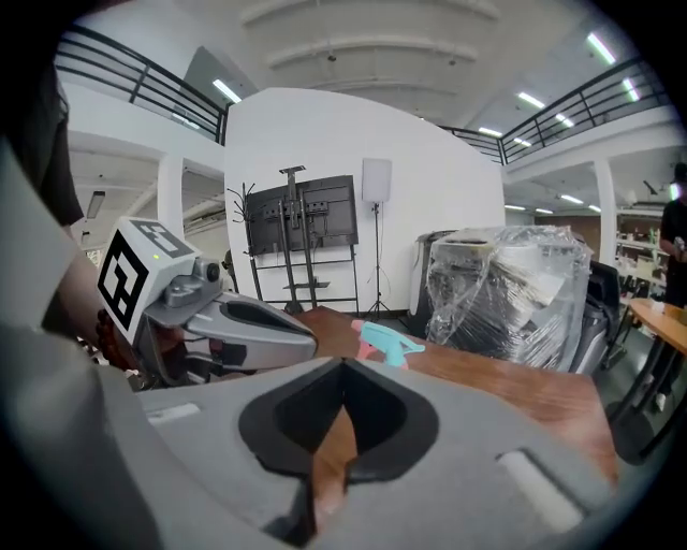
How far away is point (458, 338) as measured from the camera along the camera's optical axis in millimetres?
525

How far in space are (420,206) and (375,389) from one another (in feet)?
6.06

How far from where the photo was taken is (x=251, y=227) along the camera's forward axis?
143.4cm

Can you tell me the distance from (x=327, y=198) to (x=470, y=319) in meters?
1.41

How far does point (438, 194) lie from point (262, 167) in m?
2.04

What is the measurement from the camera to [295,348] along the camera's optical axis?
0.389ft

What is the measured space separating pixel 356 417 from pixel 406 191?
1850 mm

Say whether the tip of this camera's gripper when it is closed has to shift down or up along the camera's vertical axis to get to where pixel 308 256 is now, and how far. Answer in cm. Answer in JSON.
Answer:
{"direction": "up", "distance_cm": 23.1}

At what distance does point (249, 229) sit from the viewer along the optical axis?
1412 millimetres

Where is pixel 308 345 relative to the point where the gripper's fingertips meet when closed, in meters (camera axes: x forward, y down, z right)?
(0.019, 0.004, -0.023)

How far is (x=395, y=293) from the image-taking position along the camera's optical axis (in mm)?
1733

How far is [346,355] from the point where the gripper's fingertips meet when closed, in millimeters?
341

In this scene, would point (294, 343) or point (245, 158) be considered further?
point (245, 158)

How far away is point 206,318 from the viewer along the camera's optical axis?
0.10 m

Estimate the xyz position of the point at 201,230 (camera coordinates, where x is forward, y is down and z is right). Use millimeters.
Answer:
(3256, -1174, -3674)

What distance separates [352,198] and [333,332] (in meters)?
1.28

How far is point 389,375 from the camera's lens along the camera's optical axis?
79mm

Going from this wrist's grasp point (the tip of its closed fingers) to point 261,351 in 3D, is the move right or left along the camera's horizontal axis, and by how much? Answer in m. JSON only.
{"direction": "left", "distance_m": 0.054}

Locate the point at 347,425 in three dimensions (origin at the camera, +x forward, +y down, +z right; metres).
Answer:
(0.216, 0.252, 0.003)

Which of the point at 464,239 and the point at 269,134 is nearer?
the point at 464,239

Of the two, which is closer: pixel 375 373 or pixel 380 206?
pixel 375 373

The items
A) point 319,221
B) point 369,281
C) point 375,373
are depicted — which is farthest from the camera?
point 369,281

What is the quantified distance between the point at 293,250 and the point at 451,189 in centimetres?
183.3

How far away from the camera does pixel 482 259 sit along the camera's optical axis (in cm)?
36.3

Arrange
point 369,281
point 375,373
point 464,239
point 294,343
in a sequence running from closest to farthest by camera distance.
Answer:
point 375,373, point 294,343, point 464,239, point 369,281

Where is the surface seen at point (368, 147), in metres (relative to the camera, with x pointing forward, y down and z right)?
(1.461, -1.377, 0.251)

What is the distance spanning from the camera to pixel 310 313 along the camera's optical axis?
689mm
